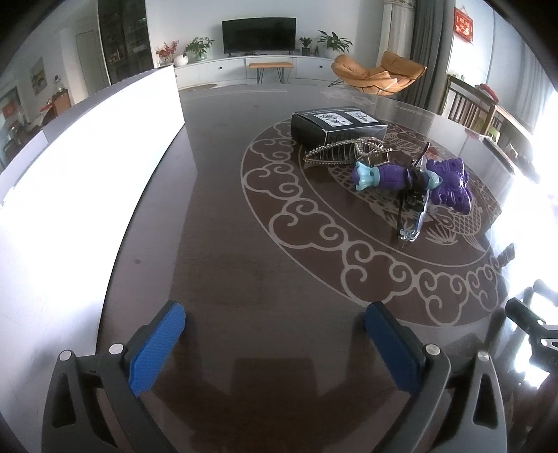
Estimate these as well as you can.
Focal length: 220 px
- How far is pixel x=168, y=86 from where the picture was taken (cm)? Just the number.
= 19.3
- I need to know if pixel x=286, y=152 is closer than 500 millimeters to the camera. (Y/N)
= Y
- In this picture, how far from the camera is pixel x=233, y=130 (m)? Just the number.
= 0.243
